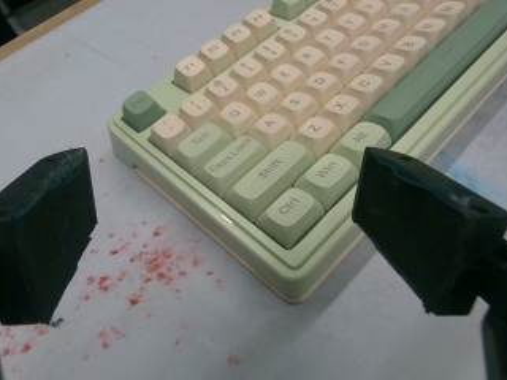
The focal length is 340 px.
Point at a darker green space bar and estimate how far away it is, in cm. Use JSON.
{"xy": [433, 76], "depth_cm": 16.1}
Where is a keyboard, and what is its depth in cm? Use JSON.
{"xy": [331, 76], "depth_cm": 17.3}
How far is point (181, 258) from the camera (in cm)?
16.5
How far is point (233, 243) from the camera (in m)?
0.15
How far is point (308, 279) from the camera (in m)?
0.13
